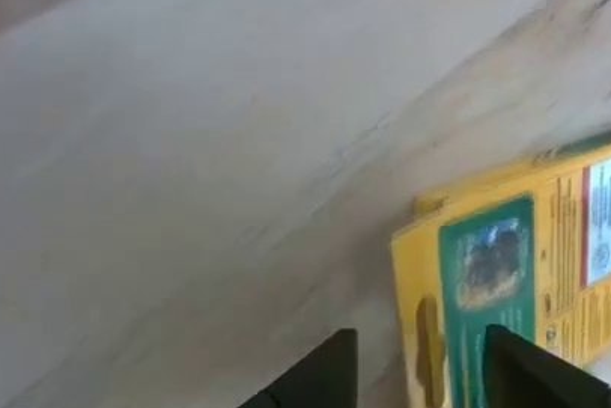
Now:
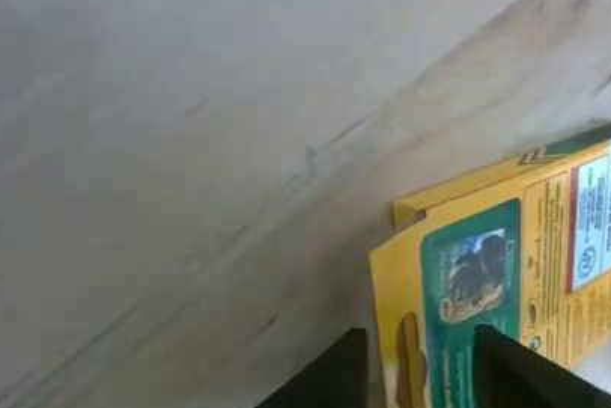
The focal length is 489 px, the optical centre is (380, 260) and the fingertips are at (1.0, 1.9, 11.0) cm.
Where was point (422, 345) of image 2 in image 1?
[440, 326]
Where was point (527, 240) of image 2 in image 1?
[540, 233]
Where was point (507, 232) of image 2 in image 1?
[521, 225]
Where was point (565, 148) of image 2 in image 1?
[576, 148]
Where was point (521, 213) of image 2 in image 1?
[534, 207]
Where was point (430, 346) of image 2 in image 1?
[448, 327]
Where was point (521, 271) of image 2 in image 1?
[535, 263]
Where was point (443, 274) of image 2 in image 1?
[459, 262]
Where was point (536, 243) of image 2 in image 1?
[549, 236]
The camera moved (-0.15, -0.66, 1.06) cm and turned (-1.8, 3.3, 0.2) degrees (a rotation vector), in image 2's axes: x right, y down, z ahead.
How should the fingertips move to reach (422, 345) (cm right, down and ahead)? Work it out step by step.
Match in image 1: (440, 326)
Lens distortion: small
With the camera's turn undone = (440, 326) rotated by (1.8, -3.3, -0.2) degrees = (412, 310)
Disparity in y = 310 - 345 = -35 px
Pixels from centre = 310 - 260 = 50 px
Depth = (focal length · move down - pixels from centre · move ahead) / disparity = (489 · (-0.66) - 50 · 1.06) / (-35) = (-322.74 - 53) / (-35) = -375.74 / (-35) = 10.7 cm
Right of the camera = (x - centre x) · depth / focal length = (422 - 380) · 10.7 / 489 = 0.9 cm
Down from the camera = (y - centre y) · depth / focal length = (345 - 260) · 10.7 / 489 = 1.9 cm
From the fingertips = (right, down, depth) - fingertips = (0.9, 1.9, 10.7) - (1.0, 1.9, 11.0) = (-0.1, 0.0, -0.3) cm
Would the fingertips close on that exact spot? yes
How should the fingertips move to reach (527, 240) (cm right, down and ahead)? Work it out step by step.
Match in image 1: (540, 233)
Lens distortion: small
With the camera's turn undone = (540, 233) rotated by (1.8, -3.3, -0.2) degrees = (510, 218)
Disparity in y = 218 - 240 = -22 px
Pixels from centre = 218 - 260 = -42 px
Depth = (focal length · move down - pixels from centre · move ahead) / disparity = (489 · (-0.66) - (-42) · 1.06) / (-22) = (-322.74 - (-44.52)) / (-22) = -278.22 / (-22) = 12.6 cm
Right of the camera = (x - centre x) · depth / focal length = (527 - 380) · 12.6 / 489 = 3.8 cm
Down from the camera = (y - centre y) · depth / focal length = (240 - 260) · 12.6 / 489 = -0.5 cm
From the fingertips = (right, down, depth) - fingertips = (3.8, -0.5, 12.6) - (1.0, 1.9, 11.0) = (2.8, -2.4, 1.6) cm
Would the fingertips close on that exact spot? no
